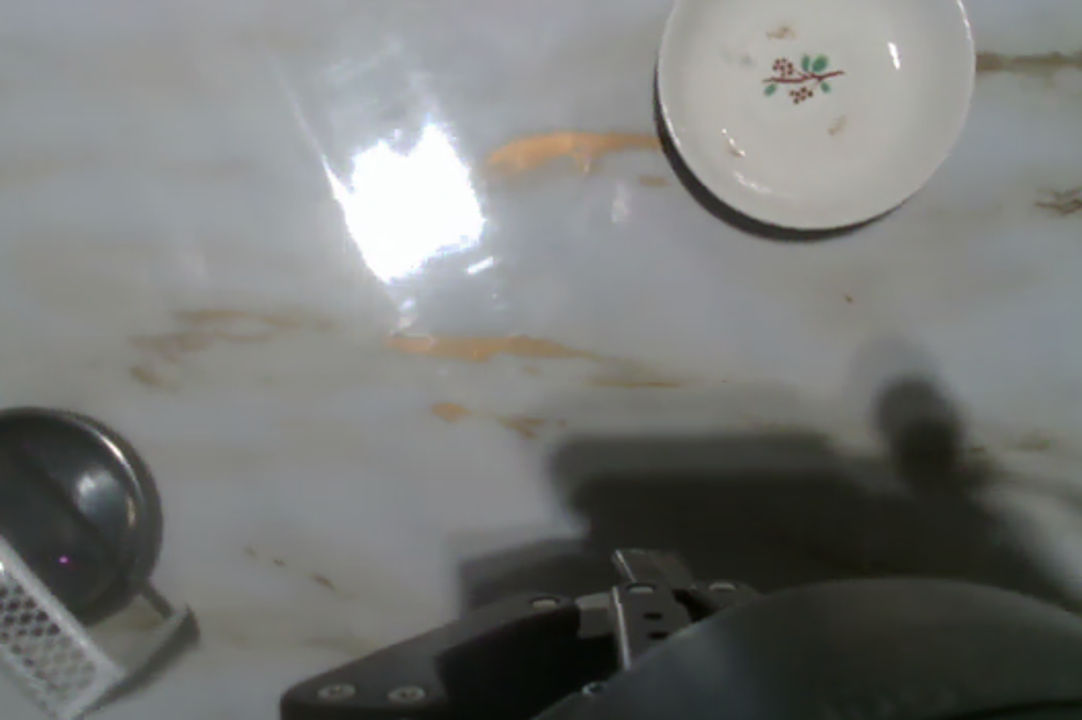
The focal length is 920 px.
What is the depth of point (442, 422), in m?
0.329
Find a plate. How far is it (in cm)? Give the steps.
Location: (817, 97)
Opposite edges: (657, 114), (966, 114)
Apparent size = 966 − 657 = 309 px
Physical size ≈ 10.1 cm
Depth = focal length × physical size ÷ apparent size = 920 × 10.1 ÷ 309 = 30.1 cm
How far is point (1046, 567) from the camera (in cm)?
33.2
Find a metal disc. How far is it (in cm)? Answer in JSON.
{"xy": [54, 510], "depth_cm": 32.6}
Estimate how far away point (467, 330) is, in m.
0.327
